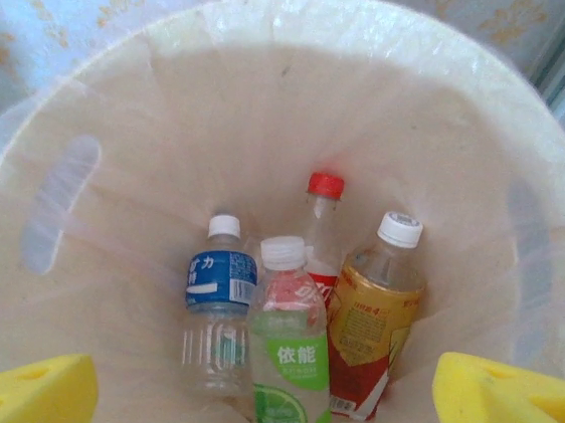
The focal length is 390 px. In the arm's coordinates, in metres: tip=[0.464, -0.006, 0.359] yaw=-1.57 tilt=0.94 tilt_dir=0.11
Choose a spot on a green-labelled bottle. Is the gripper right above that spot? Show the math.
Green-labelled bottle: pixel (290, 358)
Where the gripper would land: (305, 409)
Offset right in the picture ≈ -0.009 m
Offset up in the picture ≈ 0.032 m
Picture right, in the arm's axes = (cos(yaw), sin(yaw)) = (cos(-1.57), sin(-1.57)) = (0.001, -1.000)
Picture up, in the arm's axes = (-sin(yaw), cos(yaw)) = (1.000, 0.001)
Move = offset right · picture right + offset up · picture up = -0.009 · (0.001, -1.000) + 0.032 · (1.000, 0.001) = (0.032, 0.009) m
Target = tip + move = (0.464, -0.006) + (0.032, 0.009) = (0.496, 0.003) m
Distance to move = √(0.032² + 0.009²) = 0.033 m
Lined up (within 0.02 m)? 0.033 ≥ 0.02, so no
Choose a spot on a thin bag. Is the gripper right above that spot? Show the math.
Thin bag: pixel (58, 202)
Where the gripper would land: (305, 409)
Offset right in the picture ≈ -0.126 m
Offset up in the picture ≈ 0.100 m
Picture right, in the arm's axes = (cos(yaw), sin(yaw)) = (cos(-1.57), sin(-1.57)) = (0.001, -1.000)
Picture up, in the arm's axes = (-sin(yaw), cos(yaw)) = (1.000, 0.001)
Move = offset right · picture right + offset up · picture up = -0.126 · (0.001, -1.000) + 0.100 · (1.000, 0.001) = (0.100, 0.126) m
Target = tip + move = (0.464, -0.006) + (0.100, 0.126) = (0.564, 0.120) m
Distance to move = √(0.100² + 0.126²) = 0.161 m
Lined up (within 0.02 m)? 0.161 ≥ 0.02, so no
